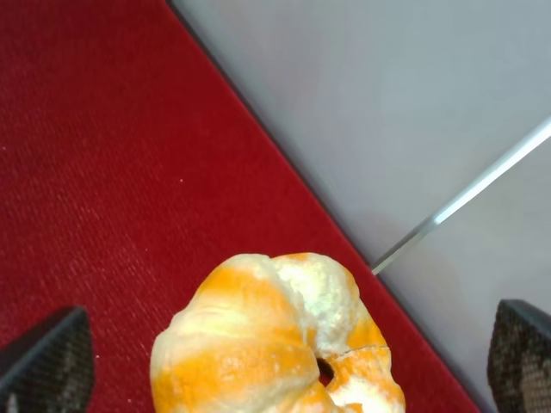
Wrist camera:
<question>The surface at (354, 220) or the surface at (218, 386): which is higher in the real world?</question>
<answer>the surface at (218, 386)</answer>
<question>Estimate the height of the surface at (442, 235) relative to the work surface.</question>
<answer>roughly 4.2 centimeters</answer>
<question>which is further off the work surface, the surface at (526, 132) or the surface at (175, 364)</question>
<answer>the surface at (526, 132)</answer>
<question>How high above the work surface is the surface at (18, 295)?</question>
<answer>roughly 0.0 centimeters</answer>
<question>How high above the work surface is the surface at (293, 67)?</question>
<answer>roughly 3.4 centimeters</answer>
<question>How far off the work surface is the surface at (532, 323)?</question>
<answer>roughly 15.2 centimeters</answer>
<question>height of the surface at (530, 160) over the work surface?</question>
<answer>roughly 10.1 centimeters</answer>
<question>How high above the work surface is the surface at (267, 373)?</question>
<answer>roughly 4.9 centimeters</answer>
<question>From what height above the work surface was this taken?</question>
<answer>roughly 22.9 centimeters</answer>
